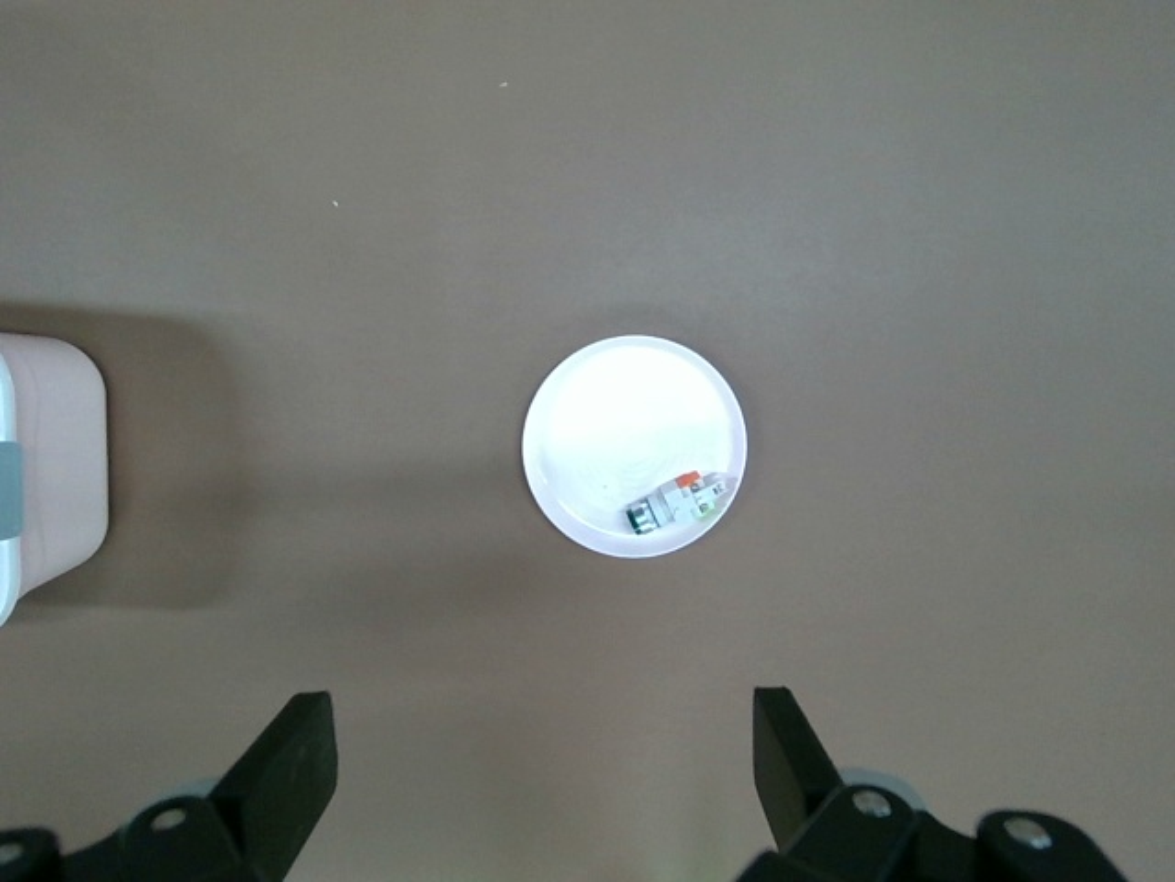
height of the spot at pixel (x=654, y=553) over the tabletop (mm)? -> About 17 millimeters
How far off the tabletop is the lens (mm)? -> About 599 millimeters
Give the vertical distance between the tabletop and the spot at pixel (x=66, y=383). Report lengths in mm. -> About 56 millimeters
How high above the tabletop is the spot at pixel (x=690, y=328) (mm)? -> About 0 millimeters
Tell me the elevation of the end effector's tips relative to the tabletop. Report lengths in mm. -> About 444 millimeters
